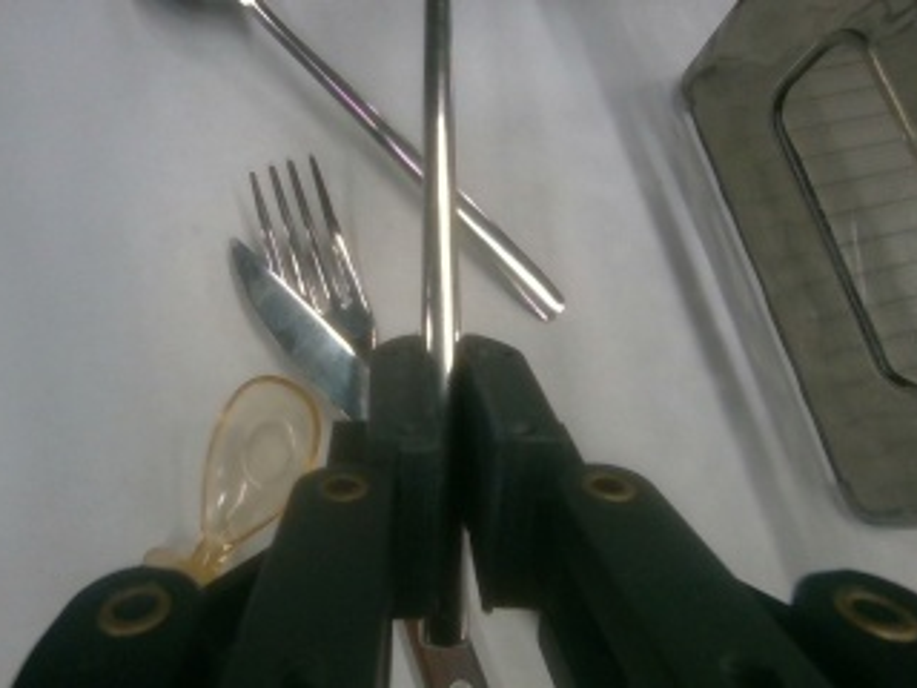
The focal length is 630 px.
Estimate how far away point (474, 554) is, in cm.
8.2
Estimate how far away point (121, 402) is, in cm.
16.8
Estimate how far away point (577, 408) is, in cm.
17.6
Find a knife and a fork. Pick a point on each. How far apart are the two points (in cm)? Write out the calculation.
Knife: at (322, 354), depth ~ 16.9 cm
Fork: at (308, 256), depth ~ 18.2 cm
Gap in the image plane ~ 2.9 cm
Depth gap = 18.2 - 16.9 = 1.3 cm
Distance = sqrt(gap in the image plane**2 + depth gap**2) = sqrt(2.9**2 + 1.3**2) = 3.2 cm
